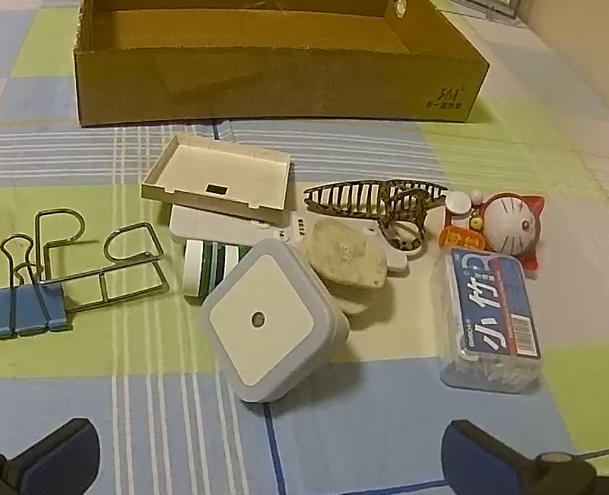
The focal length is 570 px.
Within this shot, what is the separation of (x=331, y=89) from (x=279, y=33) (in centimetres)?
15.3

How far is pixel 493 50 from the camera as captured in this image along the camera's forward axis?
0.633 meters

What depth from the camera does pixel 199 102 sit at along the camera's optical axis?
16.23 inches

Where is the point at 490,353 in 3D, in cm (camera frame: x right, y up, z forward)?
(9.9, -5.5, 28.6)

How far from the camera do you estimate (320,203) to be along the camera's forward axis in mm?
383

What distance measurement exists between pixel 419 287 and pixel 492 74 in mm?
345

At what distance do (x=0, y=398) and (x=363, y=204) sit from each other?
0.855 feet

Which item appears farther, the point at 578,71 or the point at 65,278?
the point at 578,71

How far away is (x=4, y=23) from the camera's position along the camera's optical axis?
1.616ft

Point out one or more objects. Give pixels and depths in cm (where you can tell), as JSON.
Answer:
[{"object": "shallow white tray", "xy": [223, 178], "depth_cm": 36.6}, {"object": "open cardboard box", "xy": [280, 41]}, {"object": "dark hair clip", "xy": [379, 201], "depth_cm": 38.7}, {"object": "round beige plug", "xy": [349, 254], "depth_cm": 30.6}, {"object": "square white night light", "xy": [269, 322], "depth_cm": 26.4}]

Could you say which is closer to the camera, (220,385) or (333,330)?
(333,330)

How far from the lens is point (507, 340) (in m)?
0.293

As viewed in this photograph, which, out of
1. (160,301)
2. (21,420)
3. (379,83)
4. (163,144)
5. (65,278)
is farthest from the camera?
(379,83)

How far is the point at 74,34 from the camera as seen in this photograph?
0.492m

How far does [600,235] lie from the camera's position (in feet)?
1.409

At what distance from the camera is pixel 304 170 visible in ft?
1.339

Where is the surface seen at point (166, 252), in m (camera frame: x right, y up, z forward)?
(-0.082, -0.002, 0.332)

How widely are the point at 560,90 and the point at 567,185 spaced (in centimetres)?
19.5
